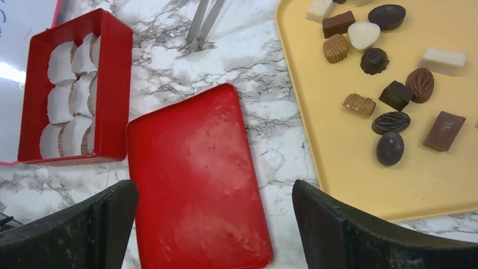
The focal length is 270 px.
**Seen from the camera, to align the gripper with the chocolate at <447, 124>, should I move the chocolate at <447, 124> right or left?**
left

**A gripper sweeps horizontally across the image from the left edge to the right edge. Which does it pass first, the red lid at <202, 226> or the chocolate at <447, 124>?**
the red lid

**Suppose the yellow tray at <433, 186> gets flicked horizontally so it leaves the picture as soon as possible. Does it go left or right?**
right

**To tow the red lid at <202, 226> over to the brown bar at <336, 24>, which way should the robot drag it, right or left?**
right

